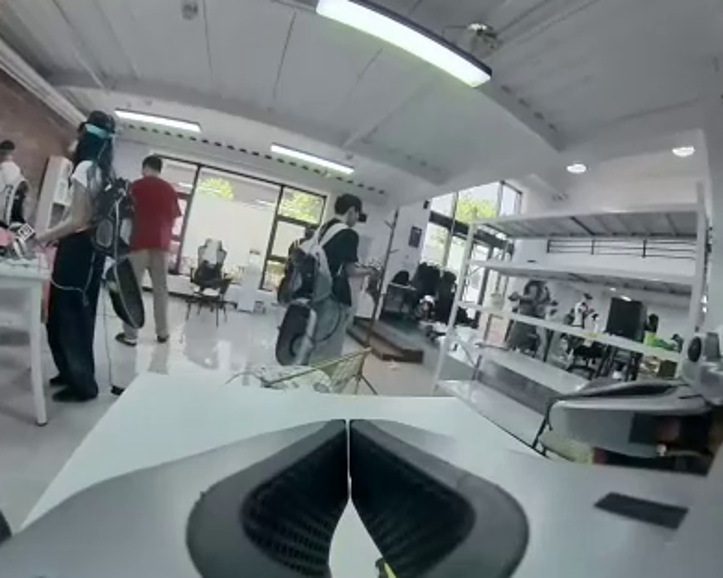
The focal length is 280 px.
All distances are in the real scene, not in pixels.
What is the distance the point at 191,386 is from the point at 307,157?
12.665ft

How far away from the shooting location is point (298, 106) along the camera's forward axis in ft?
9.777

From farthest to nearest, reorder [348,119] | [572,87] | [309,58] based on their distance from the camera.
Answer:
[348,119] > [309,58] > [572,87]

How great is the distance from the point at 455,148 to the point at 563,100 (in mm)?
1536

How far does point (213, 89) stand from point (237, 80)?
1.473 ft

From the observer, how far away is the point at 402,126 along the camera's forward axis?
3086 mm

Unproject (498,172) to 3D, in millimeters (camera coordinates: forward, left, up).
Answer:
(3337, -1814, 1532)

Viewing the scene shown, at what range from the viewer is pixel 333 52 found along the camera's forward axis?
2022 mm

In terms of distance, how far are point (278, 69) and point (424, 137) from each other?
188.5 cm

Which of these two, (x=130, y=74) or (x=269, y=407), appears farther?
(x=130, y=74)

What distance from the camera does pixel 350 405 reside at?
0.622 m

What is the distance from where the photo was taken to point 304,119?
3275 millimetres

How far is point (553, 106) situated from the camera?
6.602 ft

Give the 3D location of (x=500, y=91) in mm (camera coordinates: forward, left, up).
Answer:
(2007, -1227, 1725)

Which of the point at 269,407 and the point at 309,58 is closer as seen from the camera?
the point at 269,407

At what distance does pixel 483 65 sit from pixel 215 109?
3.095 metres

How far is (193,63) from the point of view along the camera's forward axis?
2209 millimetres

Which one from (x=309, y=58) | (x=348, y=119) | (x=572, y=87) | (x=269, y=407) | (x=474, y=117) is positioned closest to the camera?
(x=269, y=407)

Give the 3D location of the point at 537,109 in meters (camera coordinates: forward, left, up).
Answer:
(2.142, -1.680, 1.693)

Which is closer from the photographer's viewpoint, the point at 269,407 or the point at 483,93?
the point at 269,407

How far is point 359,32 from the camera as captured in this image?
1.745 meters

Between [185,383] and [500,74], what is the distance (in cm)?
285.8

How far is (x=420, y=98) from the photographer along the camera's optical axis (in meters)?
2.475
